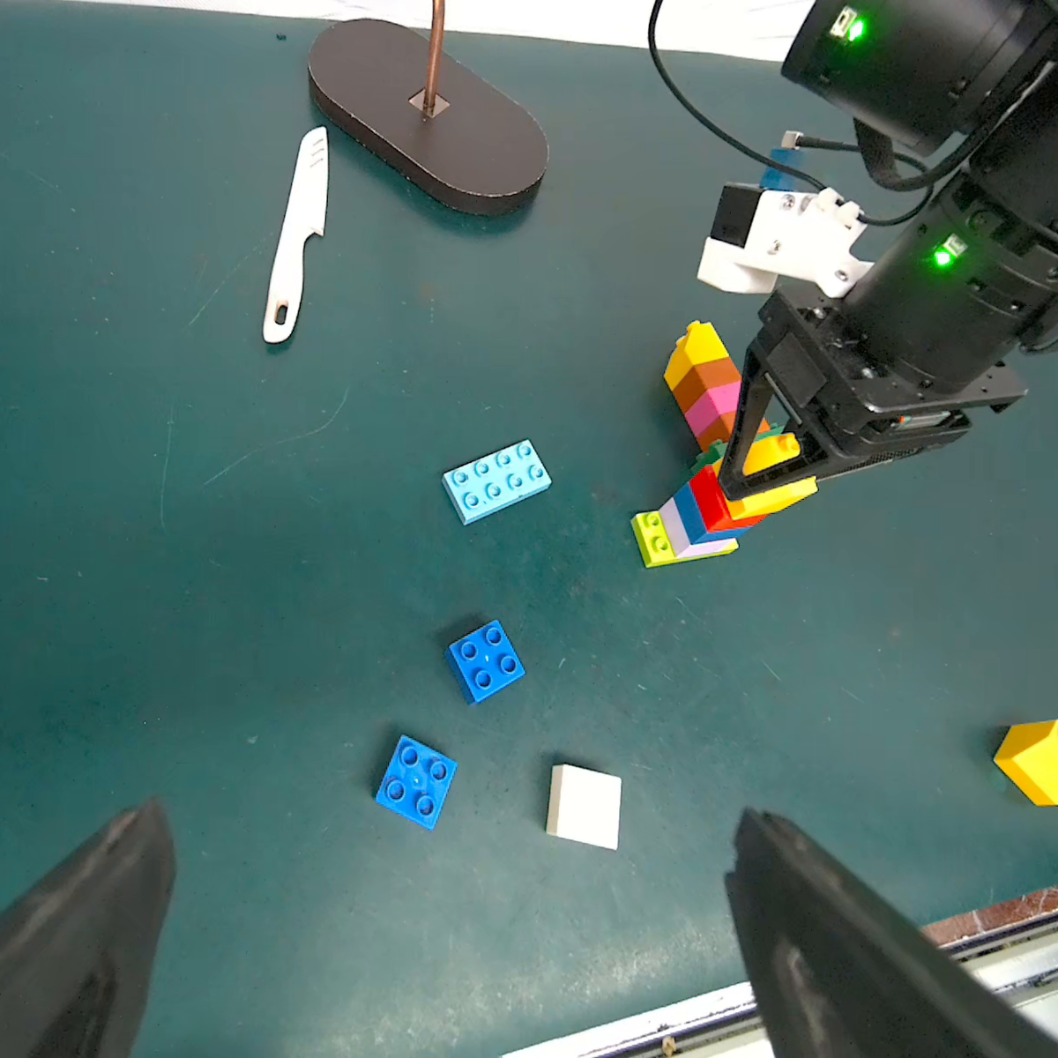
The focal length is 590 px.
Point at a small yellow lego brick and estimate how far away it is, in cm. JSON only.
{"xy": [1046, 758], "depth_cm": 34.2}
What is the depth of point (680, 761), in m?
0.334
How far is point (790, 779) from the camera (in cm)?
34.1
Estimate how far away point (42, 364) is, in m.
0.363
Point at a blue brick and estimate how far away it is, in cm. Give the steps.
Position in the image: (418, 780)
Endpoints: (387, 770), (446, 795)
Span in the image = sqrt((446 - 387)^2 + (795 - 770)^2) = 64 px
Physical span: about 3.2 cm
Distance = focal length * physical span / span in the image = 590 * 3.2 / 64 = 29.5 cm
